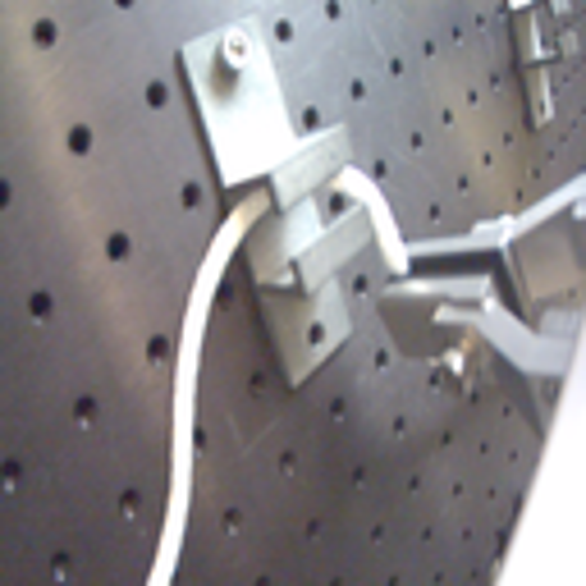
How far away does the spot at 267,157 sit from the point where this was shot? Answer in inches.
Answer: 6 inches
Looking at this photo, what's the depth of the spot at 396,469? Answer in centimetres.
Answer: 19 centimetres
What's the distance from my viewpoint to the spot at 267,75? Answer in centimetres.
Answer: 15 centimetres
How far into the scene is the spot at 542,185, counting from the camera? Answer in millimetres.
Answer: 263 millimetres
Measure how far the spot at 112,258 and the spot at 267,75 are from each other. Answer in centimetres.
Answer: 6 centimetres
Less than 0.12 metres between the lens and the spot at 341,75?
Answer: No
